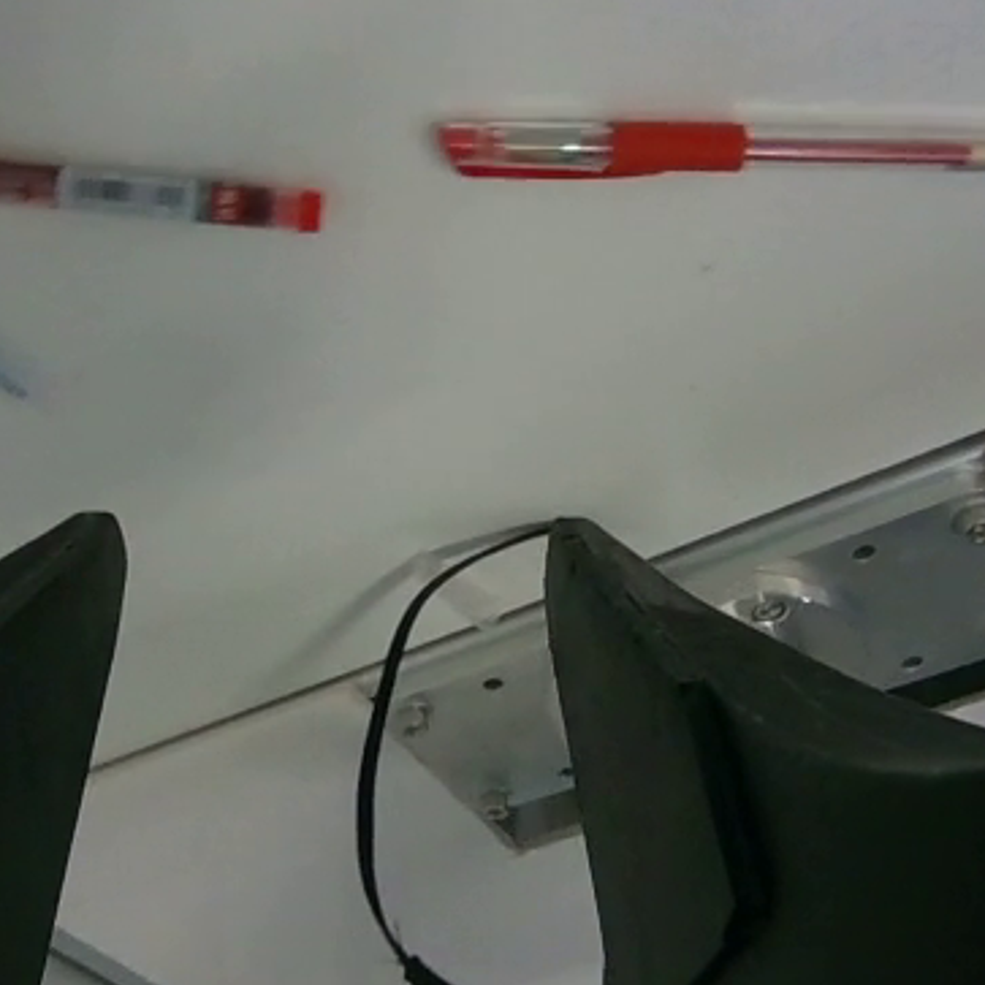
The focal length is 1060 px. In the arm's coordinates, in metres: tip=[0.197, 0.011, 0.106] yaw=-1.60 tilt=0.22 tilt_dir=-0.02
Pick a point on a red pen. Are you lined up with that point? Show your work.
Red pen: at (487, 147)
Going straight down, the gripper lands at: (345, 181)
Error right in the image ≈ 0.031 m
Error up in the image ≈ 0.010 m
Image right, in the arm's axes = (cos(yaw), sin(yaw)) = (cos(-1.60), sin(-1.60)) = (-0.029, -1.000)
Image up, in the arm's axes = (-sin(yaw), cos(yaw)) = (1.000, -0.029)
Move = error right × image right + error up × image up = 0.031 × (-0.029, -1.000) + 0.010 × (1.000, -0.029) = (0.009, -0.031) m
New position = tip + move = (0.197, 0.011) + (0.009, -0.031) = (0.206, -0.020) m
Length of the move = √(0.009² + (-0.031)²) = 0.032 m
Lined up (within 0.02 m)? 0.032 ≥ 0.02, so no
